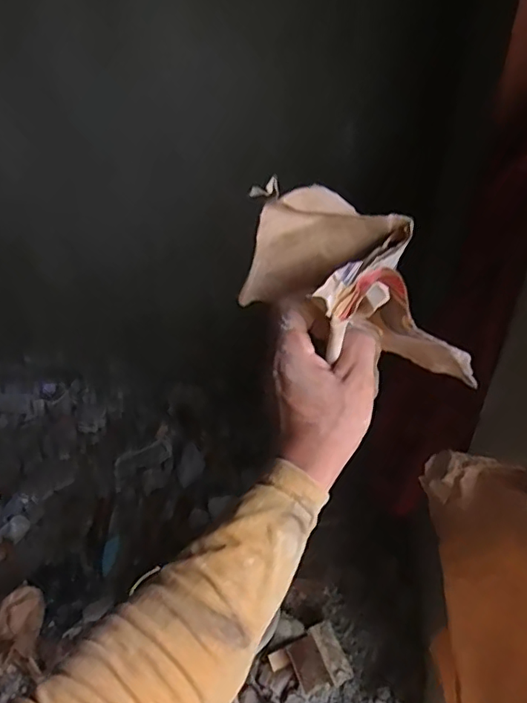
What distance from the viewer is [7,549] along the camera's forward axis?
1507 mm

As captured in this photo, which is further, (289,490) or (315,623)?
(315,623)

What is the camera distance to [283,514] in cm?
33.3

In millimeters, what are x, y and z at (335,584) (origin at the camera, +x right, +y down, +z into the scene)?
(172, 560, 1322)

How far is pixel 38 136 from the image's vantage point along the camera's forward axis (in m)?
1.630

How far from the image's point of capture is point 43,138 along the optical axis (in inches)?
64.68

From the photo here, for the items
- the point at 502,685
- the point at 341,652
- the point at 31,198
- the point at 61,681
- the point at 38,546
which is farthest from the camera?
the point at 31,198

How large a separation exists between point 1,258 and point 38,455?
2.379 ft

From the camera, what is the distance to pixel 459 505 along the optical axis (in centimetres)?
54.0

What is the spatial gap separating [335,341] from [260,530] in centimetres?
12.3

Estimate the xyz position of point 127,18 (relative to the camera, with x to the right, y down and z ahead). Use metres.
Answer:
(-0.345, -0.842, 1.394)

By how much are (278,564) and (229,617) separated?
0.041m

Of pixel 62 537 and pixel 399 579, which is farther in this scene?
pixel 62 537

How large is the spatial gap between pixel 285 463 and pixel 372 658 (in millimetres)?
1097

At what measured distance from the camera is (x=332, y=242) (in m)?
0.375

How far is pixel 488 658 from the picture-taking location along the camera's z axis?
46.0 cm

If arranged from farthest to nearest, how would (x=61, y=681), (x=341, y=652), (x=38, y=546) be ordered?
(x=38, y=546), (x=341, y=652), (x=61, y=681)

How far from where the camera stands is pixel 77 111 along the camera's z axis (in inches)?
62.26

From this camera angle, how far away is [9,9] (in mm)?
1271

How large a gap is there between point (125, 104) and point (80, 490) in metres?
1.145

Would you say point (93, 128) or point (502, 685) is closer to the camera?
point (502, 685)

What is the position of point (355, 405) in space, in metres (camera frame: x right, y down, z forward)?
(0.057, 0.034, 0.342)

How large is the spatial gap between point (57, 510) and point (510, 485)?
1.420 m
